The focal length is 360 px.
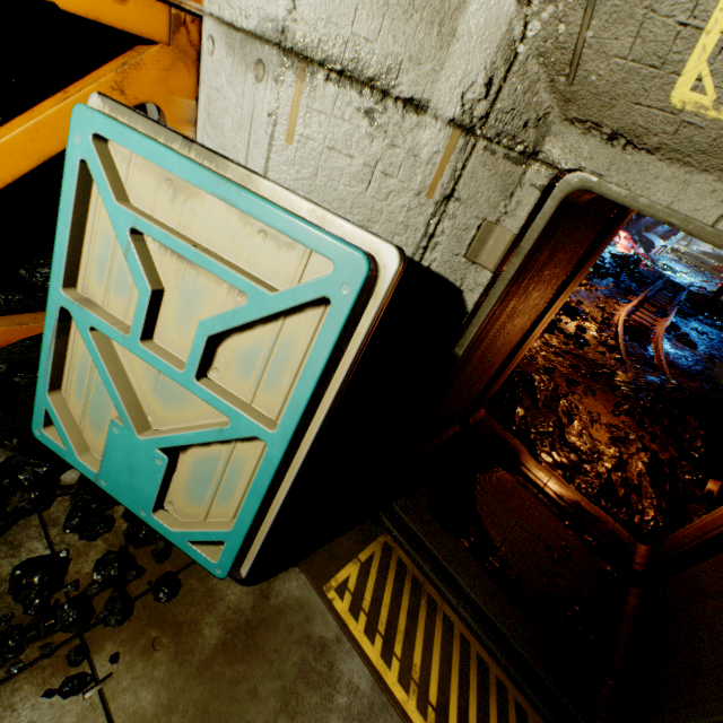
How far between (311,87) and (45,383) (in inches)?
81.7

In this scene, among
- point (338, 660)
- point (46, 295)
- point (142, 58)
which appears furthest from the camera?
point (46, 295)

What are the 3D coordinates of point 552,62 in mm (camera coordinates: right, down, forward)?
(665, -1037, 1255)

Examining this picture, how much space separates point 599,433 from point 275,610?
13.8 ft

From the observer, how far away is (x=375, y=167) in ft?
5.13

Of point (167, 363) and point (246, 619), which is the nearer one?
point (167, 363)

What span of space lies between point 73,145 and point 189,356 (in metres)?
1.04

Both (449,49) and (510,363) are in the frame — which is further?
(510,363)

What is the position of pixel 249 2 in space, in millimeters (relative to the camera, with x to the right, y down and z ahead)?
(-443, -1415, 1426)

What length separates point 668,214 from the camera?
132cm

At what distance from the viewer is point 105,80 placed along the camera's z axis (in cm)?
219

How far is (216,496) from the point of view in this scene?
1.91 metres

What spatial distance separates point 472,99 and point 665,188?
0.75m

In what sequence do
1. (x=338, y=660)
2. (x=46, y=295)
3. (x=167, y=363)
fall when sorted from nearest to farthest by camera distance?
(x=167, y=363), (x=338, y=660), (x=46, y=295)

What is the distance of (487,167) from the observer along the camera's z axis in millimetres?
1503

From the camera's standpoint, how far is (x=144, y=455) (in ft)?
6.26

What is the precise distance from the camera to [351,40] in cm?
133

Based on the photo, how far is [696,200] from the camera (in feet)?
3.89

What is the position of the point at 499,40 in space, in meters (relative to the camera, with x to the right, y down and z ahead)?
(0.49, -1.14, 1.28)

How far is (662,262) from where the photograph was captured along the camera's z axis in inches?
786

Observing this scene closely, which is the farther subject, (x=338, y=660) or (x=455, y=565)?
(x=455, y=565)

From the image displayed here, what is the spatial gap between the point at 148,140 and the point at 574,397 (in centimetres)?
528

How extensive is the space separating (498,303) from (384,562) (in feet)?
6.14
